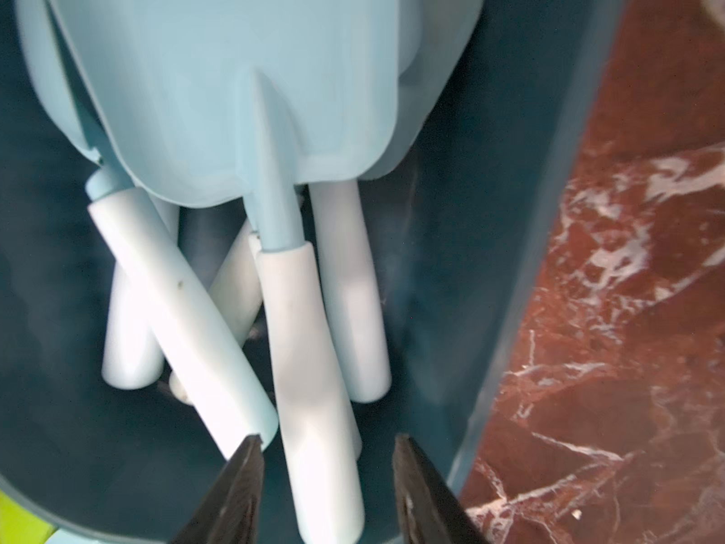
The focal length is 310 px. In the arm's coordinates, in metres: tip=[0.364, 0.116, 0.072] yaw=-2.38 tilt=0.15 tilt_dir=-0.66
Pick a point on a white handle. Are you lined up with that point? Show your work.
White handle: at (305, 353)
Where the gripper would land: (330, 432)
Error right in the image: about -0.008 m
Error up in the image: about 0.025 m
Image right, in the arm's axes = (cos(yaw), sin(yaw)) = (cos(-2.38), sin(-2.38)) = (-0.724, -0.690)
Image up, in the arm's axes = (-sin(yaw), cos(yaw)) = (0.690, -0.724)
Move = error right * image right + error up * image up = -0.008 * (-0.724, -0.690) + 0.025 * (0.690, -0.724) = (0.023, -0.013) m
Goal = tip + move = (0.364, 0.116) + (0.023, -0.013) = (0.387, 0.103) m
Length of the move = sqrt(0.023^2 + (-0.013)^2) = 0.026 m
Lined up (within 0.02 m)? 0.026 >= 0.02, so no
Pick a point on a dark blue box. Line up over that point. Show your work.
Dark blue box: at (513, 235)
Where the gripper would land: (330, 432)
Error right in the image: about 0.045 m
Error up in the image: about 0.062 m
Image right, in the arm's axes = (cos(yaw), sin(yaw)) = (cos(-2.38), sin(-2.38)) = (-0.724, -0.690)
Image up, in the arm's axes = (-sin(yaw), cos(yaw)) = (0.690, -0.724)
Move = error right * image right + error up * image up = 0.045 * (-0.724, -0.690) + 0.062 * (0.690, -0.724) = (0.010, -0.076) m
Goal = tip + move = (0.364, 0.116) + (0.010, -0.076) = (0.374, 0.040) m
Length of the move = sqrt(0.010^2 + (-0.076)^2) = 0.077 m
Lined up already (within 0.02 m)? 0.077 >= 0.02, so no
